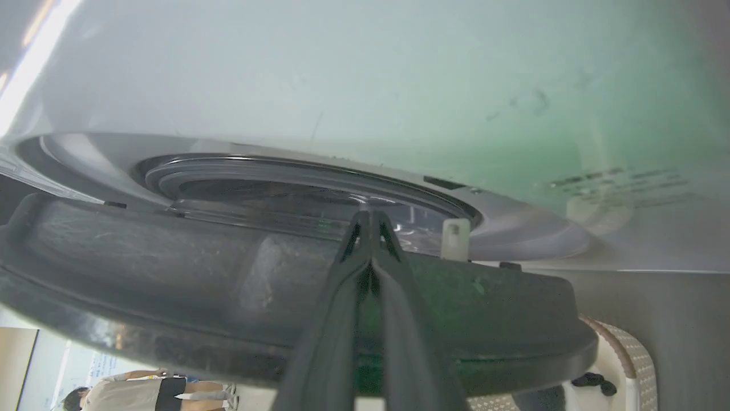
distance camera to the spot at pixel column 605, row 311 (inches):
14.8
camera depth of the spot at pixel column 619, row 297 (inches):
14.7
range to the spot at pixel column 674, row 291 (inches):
14.5
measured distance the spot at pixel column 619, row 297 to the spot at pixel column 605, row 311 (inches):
1.1
